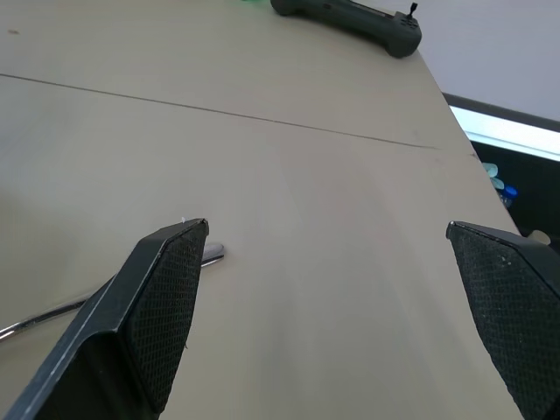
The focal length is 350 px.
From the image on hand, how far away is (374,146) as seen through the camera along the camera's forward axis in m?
0.331

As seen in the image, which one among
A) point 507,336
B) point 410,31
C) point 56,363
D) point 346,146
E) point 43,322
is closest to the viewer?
point 56,363

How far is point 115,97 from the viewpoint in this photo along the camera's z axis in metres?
0.290

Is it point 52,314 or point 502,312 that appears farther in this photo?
point 52,314

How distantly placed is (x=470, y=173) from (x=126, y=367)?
36.4cm

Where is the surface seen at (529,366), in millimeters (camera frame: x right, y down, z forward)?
(50, 31, 67)

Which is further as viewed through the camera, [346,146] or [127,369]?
[346,146]

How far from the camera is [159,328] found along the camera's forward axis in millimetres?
68

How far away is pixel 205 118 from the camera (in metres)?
0.297

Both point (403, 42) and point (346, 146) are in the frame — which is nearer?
point (346, 146)

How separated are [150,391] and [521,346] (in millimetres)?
73

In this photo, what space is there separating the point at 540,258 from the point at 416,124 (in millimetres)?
349

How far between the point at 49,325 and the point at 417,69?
1.736ft

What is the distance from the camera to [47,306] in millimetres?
167

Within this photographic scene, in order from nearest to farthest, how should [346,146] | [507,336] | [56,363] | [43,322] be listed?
1. [56,363]
2. [507,336]
3. [43,322]
4. [346,146]

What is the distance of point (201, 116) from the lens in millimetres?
298

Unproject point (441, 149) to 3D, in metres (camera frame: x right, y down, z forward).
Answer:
(0.174, -0.063, 0.361)

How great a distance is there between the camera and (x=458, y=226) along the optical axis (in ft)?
0.314

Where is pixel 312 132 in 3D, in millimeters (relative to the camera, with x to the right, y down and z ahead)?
(34, -71, 321)

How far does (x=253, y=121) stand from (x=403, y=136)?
16.0 cm

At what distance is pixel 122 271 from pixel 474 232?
0.084m

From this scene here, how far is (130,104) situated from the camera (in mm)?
288

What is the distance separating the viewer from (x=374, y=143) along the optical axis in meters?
0.335
